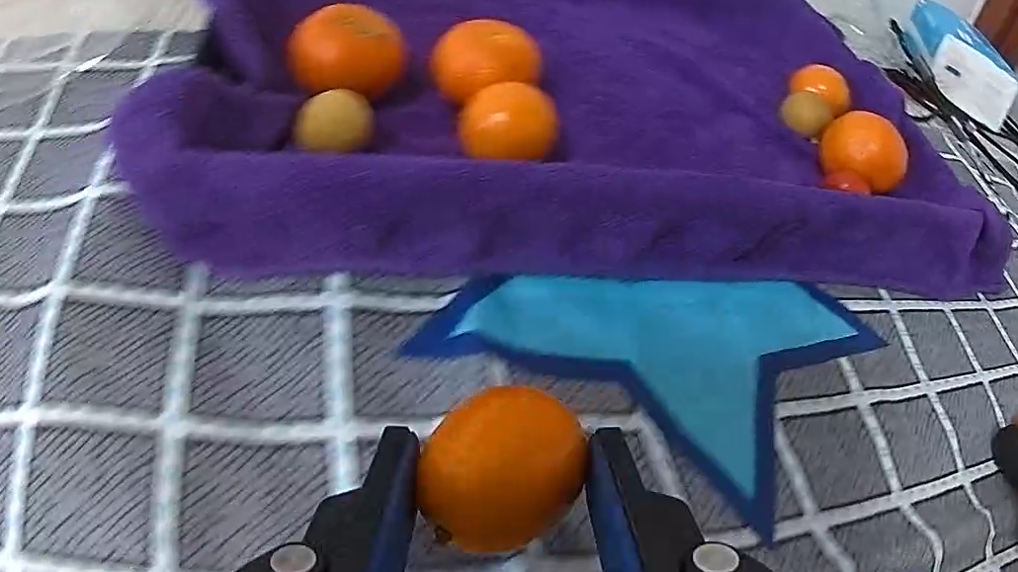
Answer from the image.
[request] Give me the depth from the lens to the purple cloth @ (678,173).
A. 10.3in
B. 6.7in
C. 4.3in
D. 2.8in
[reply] B
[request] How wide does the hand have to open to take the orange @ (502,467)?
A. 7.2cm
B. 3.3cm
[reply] B
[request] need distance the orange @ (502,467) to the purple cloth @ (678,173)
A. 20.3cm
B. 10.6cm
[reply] B
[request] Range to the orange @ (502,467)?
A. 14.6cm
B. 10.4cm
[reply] B
